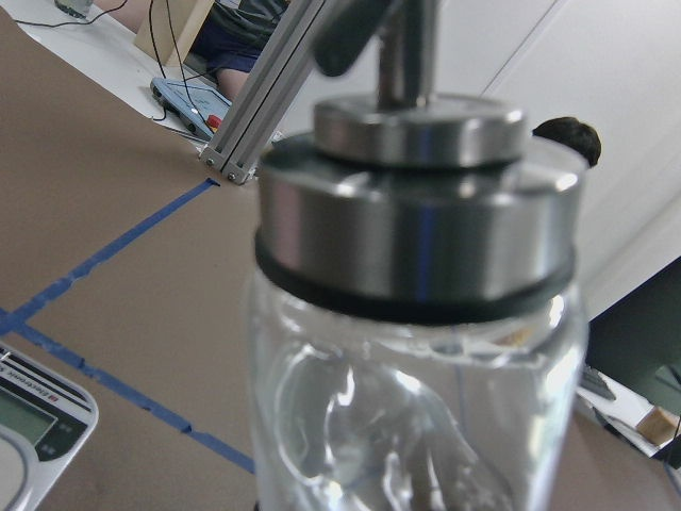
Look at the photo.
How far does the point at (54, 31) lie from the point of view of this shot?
971 millimeters.
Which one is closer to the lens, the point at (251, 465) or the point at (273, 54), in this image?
The point at (251, 465).
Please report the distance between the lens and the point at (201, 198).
568 millimeters.
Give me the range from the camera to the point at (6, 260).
333 millimeters.
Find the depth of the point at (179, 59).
1234 millimeters.
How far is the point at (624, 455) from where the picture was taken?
725 millimeters.
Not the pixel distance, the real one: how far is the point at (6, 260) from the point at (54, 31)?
850 millimeters.
